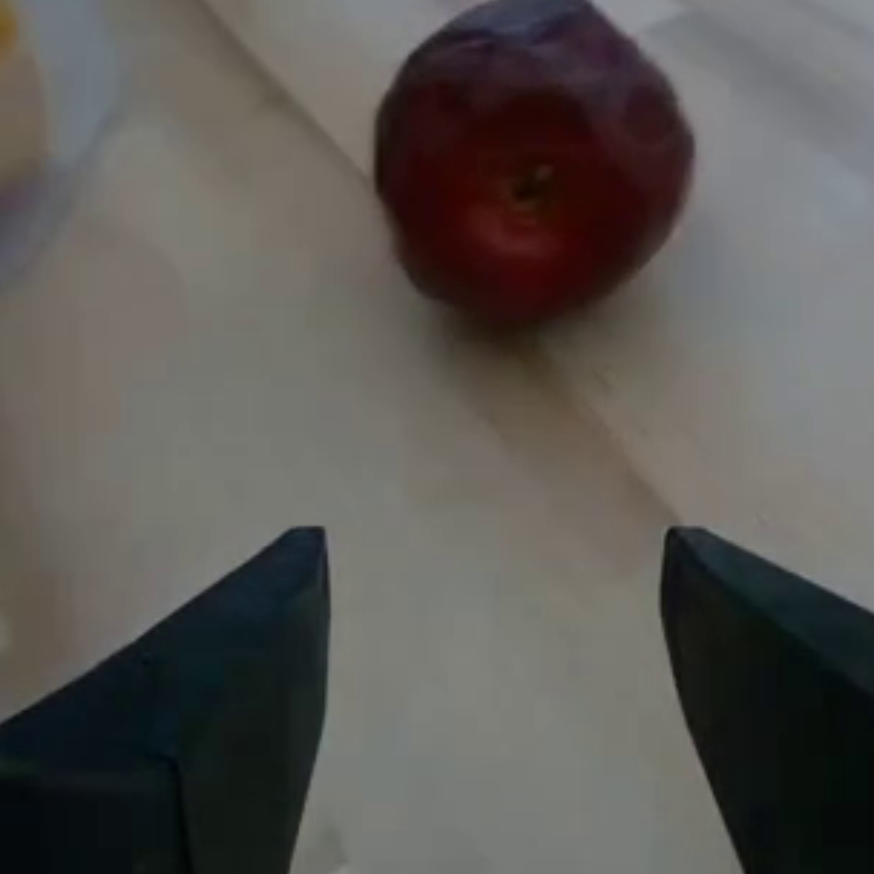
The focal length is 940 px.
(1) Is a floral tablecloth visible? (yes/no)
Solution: No
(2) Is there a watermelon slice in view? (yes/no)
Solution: No
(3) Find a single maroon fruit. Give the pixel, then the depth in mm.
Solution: <530, 148>, 195 mm
